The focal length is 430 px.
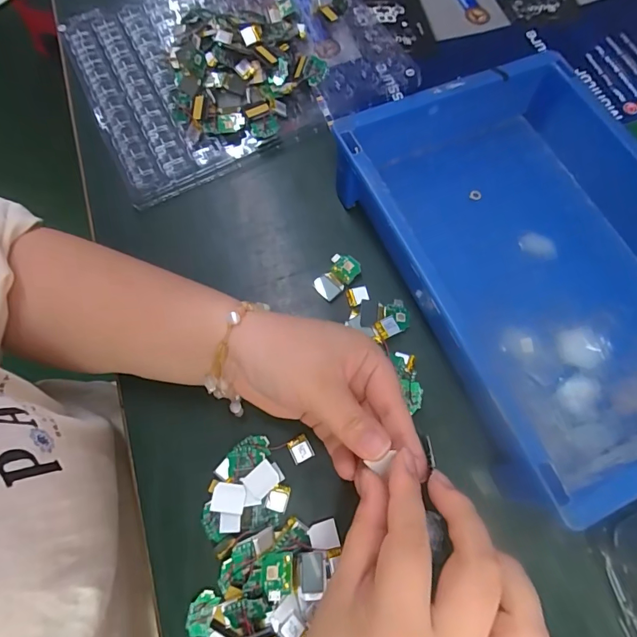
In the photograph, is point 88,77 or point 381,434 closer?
point 381,434

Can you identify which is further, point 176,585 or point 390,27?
point 390,27

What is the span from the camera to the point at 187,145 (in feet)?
1.30

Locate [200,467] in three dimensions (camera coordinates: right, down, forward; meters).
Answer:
(-0.082, 0.104, 0.304)

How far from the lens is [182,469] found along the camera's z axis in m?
0.30

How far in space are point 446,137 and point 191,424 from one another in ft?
1.05

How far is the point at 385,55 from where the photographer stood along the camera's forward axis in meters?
0.43

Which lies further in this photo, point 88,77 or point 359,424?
point 88,77

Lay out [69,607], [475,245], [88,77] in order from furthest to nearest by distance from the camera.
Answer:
1. [88,77]
2. [475,245]
3. [69,607]

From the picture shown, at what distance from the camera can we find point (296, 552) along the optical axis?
0.910 ft

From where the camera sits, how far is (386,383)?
250 mm

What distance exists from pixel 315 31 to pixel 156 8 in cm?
17.7

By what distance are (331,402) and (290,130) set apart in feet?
0.91

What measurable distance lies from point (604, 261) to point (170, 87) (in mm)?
428

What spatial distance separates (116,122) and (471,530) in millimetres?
450

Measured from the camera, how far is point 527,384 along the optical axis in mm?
300

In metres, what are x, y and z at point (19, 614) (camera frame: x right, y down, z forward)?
(-0.121, 0.120, 0.180)

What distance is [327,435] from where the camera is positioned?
27.8 cm

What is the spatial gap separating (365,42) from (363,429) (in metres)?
0.40

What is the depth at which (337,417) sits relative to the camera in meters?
0.23

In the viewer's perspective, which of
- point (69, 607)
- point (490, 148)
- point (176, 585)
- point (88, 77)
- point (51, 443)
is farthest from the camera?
point (88, 77)

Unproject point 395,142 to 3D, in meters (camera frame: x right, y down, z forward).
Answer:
(0.064, -0.147, 0.352)

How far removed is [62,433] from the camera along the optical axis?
0.803ft
